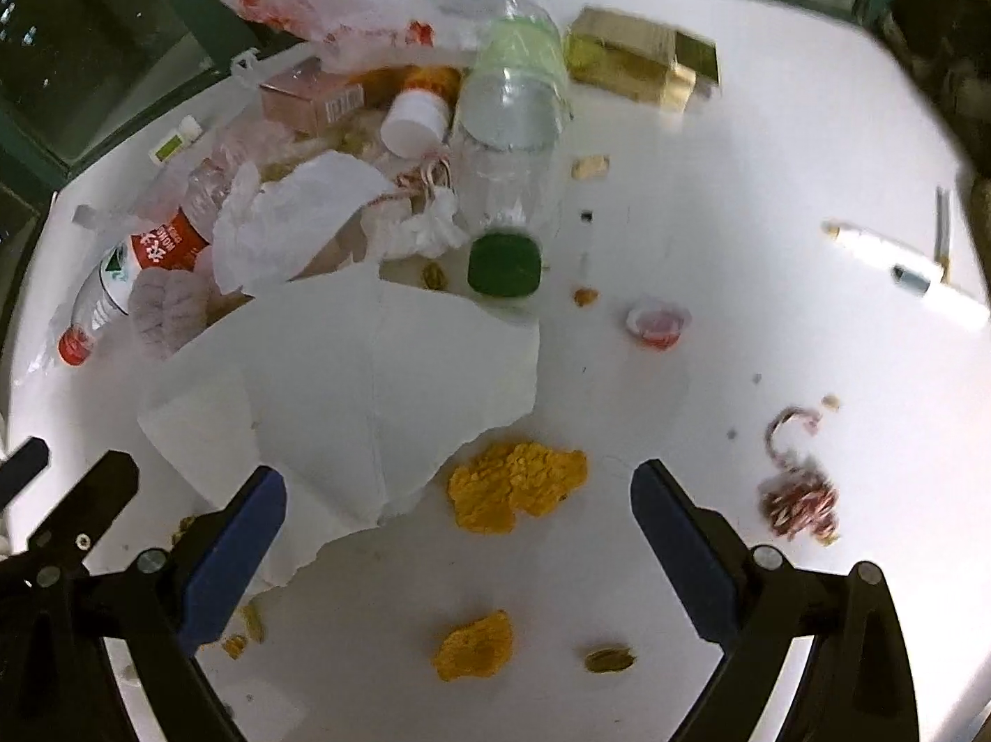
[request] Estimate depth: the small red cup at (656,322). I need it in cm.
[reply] 19.2 cm
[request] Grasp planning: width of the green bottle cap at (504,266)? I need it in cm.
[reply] 3.2 cm
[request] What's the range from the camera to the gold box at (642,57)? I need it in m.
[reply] 0.215 m
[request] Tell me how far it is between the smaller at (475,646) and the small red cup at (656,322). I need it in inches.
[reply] 6.9 in
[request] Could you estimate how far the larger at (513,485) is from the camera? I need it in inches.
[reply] 7.2 in
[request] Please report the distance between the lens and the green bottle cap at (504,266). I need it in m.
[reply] 0.185 m
